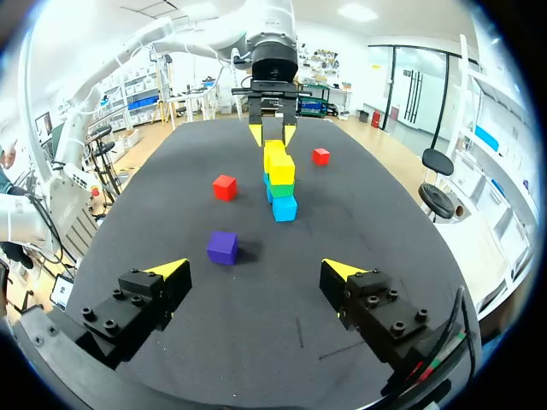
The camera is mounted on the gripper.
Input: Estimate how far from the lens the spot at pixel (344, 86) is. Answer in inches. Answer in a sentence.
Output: Measured from the camera, the spot at pixel (344, 86) is 143.6 in away.
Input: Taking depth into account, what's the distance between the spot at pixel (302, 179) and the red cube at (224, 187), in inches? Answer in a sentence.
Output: The spot at pixel (302, 179) and the red cube at (224, 187) sit about 6.4 in from each other.
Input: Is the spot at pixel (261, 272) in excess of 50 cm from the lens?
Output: no
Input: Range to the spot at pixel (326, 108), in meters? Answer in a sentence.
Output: Seen from the camera, the spot at pixel (326, 108) lies at a depth of 3.704 m.
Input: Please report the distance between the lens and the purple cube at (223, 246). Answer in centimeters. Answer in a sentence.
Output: Measured from the camera, the purple cube at (223, 246) is 20.0 cm away.
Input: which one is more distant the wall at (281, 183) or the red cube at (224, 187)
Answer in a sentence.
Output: Out of the wall at (281, 183) and the red cube at (224, 187), the one further from the camera is the red cube.
